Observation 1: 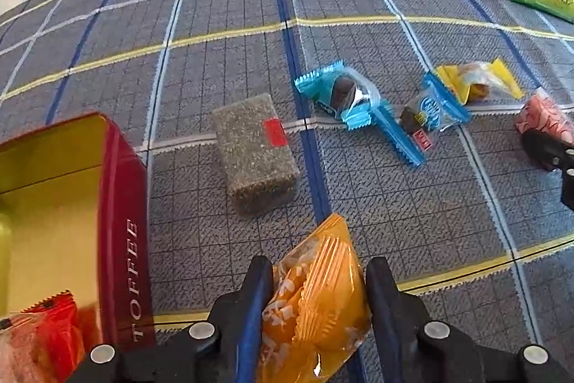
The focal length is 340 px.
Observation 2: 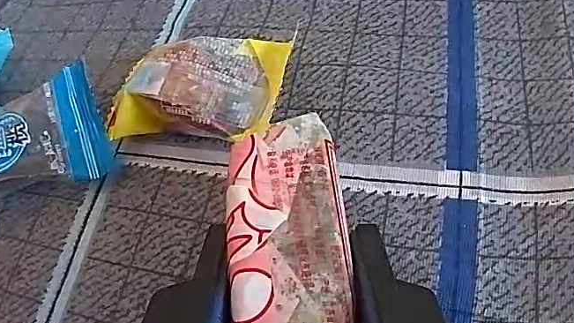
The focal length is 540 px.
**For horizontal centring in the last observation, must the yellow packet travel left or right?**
right

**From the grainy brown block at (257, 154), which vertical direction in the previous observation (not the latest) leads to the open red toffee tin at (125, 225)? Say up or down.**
down

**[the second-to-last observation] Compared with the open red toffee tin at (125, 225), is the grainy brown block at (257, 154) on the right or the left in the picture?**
right

